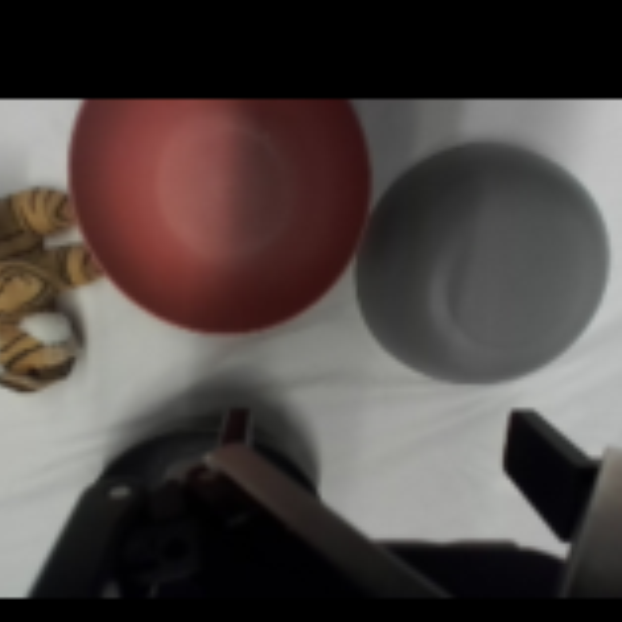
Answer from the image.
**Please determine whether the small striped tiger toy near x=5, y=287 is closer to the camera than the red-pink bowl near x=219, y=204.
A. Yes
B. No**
A.

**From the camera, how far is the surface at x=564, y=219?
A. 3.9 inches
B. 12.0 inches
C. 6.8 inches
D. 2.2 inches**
B.

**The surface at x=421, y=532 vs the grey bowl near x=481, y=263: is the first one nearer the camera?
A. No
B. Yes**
A.

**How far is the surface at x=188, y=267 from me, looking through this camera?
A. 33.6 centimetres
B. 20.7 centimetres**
A.

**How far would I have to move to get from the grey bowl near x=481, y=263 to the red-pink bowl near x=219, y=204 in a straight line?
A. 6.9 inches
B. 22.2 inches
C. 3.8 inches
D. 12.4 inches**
A.

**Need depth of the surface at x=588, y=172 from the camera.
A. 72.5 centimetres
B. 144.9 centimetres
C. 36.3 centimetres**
C.

